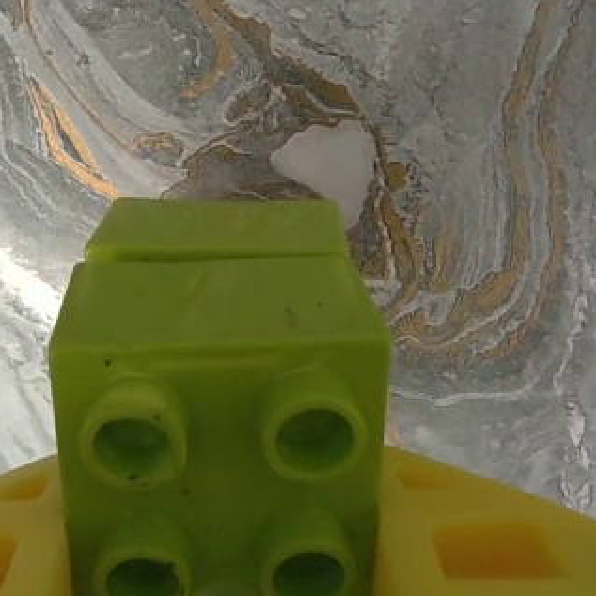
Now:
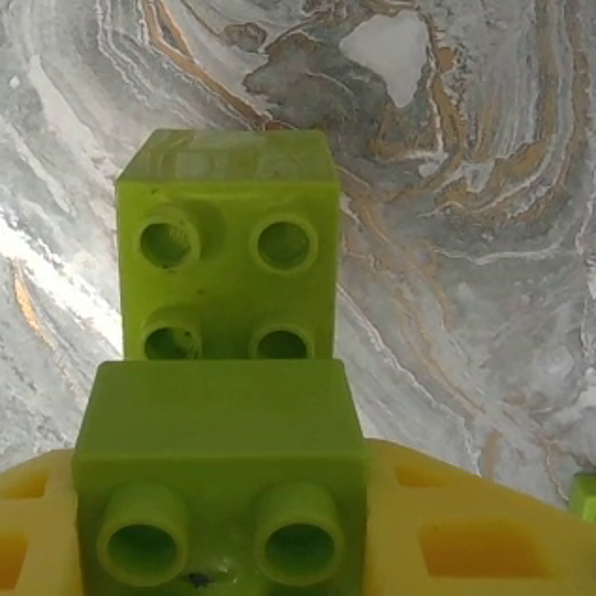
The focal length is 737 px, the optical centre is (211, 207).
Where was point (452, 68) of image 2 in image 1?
[404, 186]
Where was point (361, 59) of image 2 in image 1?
[297, 175]
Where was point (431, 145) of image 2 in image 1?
[381, 273]
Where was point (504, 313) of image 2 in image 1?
[471, 459]
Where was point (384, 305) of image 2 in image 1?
hidden
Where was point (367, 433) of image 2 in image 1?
hidden
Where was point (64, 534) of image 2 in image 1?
on the gripper
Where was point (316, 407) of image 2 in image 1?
on the gripper
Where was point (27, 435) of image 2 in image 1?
out of view
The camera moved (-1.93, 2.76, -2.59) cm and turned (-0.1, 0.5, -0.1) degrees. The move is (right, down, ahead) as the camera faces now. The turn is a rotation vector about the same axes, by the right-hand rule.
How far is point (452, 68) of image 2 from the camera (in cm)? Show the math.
Match in image 1: (404, 186)
Lens distortion: small
Without the rotation = (404, 186) rotated by (0.1, -0.5, 0.1) degrees = (397, 185)
Shift in y = 185 - 68 = 117 px
Pixels from centre = 185 - 207 = -22 px
Depth = (focal length × move down - pixels from centre × move ahead) / shift = (737 × 2.76 - (-22) × (-2.59)) / 117 = (2034.12 - 56.98) / 117 = 1977.14 / 117 = 16.9 cm
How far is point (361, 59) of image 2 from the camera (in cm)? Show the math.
Match in image 1: (297, 175)
Lens distortion: small
Without the rotation = (297, 175) rotated by (0.1, -0.5, 0.1) degrees = (291, 174)
Shift in y = 174 - 59 = 115 px
Pixels from centre = 174 - 207 = -33 px
Depth = (focal length × move down - pixels from centre × move ahead) / shift = (737 × 2.76 - (-33) × (-2.59)) / 115 = (2034.12 - 85.47) / 115 = 1948.65 / 115 = 16.9 cm
